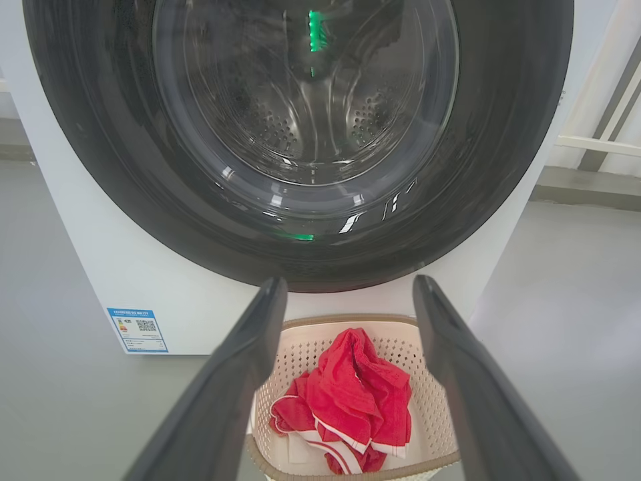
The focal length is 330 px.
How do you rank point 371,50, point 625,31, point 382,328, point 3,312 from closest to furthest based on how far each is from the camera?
point 371,50, point 382,328, point 3,312, point 625,31

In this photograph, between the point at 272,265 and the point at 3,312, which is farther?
the point at 3,312

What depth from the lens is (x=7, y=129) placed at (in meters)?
1.26

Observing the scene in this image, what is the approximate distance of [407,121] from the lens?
0.38m

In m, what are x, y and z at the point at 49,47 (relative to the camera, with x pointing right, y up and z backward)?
(-0.251, 0.179, -0.315)

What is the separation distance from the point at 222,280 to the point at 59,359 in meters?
0.40

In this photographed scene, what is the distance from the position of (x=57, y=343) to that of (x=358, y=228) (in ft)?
2.14

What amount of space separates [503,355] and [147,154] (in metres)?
0.76

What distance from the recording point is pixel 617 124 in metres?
1.28

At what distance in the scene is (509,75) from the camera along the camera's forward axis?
0.992 feet

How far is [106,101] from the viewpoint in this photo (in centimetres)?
34.6

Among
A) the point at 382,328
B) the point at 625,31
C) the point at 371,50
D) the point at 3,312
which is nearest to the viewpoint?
the point at 371,50

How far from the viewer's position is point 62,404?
1.811 feet

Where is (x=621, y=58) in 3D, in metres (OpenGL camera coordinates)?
(1.190, 0.728, -1.155)

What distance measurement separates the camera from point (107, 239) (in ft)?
1.55

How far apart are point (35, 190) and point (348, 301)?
1196 mm

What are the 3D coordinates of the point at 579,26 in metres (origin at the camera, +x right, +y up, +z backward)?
(0.269, 0.225, -0.311)

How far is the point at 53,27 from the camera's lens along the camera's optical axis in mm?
305

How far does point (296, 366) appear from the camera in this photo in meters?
0.56

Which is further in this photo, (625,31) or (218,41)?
(625,31)

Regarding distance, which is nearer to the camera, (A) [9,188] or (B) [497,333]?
(B) [497,333]

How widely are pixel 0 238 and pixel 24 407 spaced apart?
0.60 meters

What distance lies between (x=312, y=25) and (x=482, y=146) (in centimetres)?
21.9
